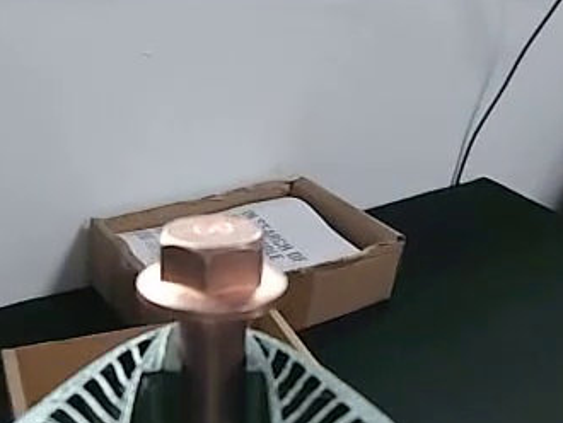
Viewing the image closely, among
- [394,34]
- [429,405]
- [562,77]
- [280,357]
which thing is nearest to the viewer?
[280,357]

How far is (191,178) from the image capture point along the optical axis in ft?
1.880

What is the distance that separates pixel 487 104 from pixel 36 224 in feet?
1.531

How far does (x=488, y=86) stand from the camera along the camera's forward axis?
76.4cm

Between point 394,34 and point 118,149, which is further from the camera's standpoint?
point 394,34

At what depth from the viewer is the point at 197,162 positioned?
0.570 meters

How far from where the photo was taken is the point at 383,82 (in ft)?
2.177

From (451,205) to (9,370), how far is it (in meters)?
0.473

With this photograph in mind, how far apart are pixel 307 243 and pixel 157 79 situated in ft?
0.500

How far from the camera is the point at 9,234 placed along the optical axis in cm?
49.8

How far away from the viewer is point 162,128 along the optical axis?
0.539 m

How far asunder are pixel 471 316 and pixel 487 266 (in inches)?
3.49

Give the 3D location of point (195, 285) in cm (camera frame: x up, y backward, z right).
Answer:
(-1.1, -11.5, -1.3)

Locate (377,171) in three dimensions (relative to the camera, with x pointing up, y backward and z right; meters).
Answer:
(0.037, -0.712, 0.088)

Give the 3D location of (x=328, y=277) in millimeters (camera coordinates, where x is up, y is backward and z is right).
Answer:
(-44, -517, 31)

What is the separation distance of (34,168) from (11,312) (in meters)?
0.093

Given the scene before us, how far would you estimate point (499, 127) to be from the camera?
2.648ft

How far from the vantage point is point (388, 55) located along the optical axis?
0.655m

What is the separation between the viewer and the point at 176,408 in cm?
12.0

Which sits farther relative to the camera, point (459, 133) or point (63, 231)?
point (459, 133)

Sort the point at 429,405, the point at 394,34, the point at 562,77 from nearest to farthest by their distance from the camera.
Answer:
the point at 429,405, the point at 394,34, the point at 562,77

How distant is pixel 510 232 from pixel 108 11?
424 mm

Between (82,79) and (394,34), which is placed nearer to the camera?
(82,79)
